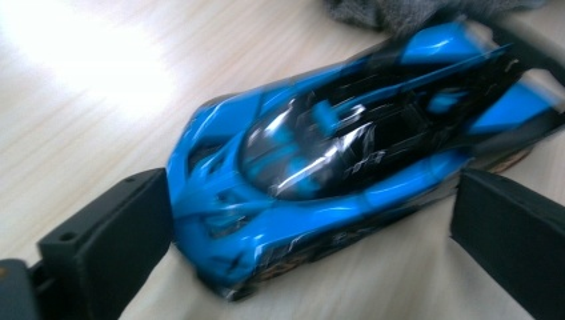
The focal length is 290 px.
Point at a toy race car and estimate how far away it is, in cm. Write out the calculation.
Position in the image: (315, 156)
Edges: (175, 224), (534, 45)
Size in the image = sqrt((534 - 175)^2 + (224 - 45)^2) = 401 px
True size: about 14.0 cm
Depth = focal length * true size / size in the image = 290 * 14.0 / 401 = 10.1 cm
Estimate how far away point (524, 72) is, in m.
0.10
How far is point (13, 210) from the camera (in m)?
0.12
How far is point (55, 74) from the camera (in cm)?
16.4
